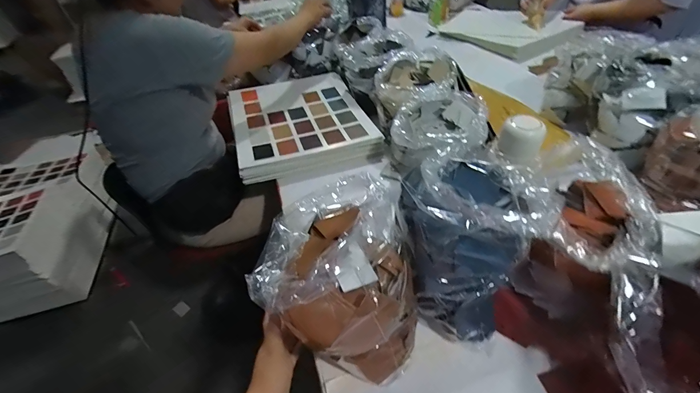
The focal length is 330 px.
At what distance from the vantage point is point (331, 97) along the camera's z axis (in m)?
1.01

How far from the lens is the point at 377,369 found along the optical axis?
0.43 metres

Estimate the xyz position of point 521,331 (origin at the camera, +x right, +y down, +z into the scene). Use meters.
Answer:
(0.276, 0.218, 0.526)

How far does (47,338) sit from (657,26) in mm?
2949

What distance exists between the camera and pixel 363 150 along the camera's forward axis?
0.82m

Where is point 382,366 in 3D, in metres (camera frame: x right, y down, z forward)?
(0.043, 0.224, 0.430)

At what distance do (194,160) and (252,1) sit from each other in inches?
67.54

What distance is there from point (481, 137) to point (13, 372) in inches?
76.19

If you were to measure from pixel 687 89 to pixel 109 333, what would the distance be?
6.781 feet

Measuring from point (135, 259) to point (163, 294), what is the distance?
26.0cm

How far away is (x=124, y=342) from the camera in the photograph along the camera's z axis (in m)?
1.41

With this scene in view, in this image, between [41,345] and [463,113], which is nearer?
[463,113]

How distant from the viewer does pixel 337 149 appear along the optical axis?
80.1 cm

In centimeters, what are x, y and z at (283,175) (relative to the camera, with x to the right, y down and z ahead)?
(-16.2, -5.2, 79.4)

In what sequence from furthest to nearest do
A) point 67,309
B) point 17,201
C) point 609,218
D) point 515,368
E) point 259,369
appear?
point 67,309, point 17,201, point 609,218, point 515,368, point 259,369

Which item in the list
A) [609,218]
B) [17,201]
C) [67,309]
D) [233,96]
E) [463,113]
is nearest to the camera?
[609,218]

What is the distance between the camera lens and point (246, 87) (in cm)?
109.9

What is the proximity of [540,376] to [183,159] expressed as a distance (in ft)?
2.75

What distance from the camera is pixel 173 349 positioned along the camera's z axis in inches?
54.92

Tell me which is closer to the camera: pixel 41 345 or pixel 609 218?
pixel 609 218

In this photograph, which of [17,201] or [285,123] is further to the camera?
[17,201]

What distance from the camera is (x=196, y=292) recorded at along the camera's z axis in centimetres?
147.6

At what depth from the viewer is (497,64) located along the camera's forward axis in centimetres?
122.5
